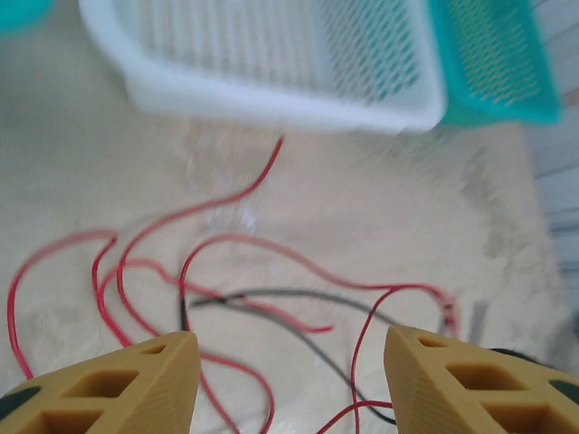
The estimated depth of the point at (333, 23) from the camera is 36.0 centimeters.
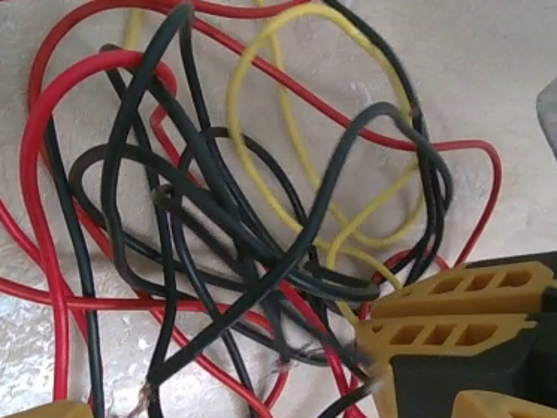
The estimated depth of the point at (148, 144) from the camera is 16.8 centimeters.
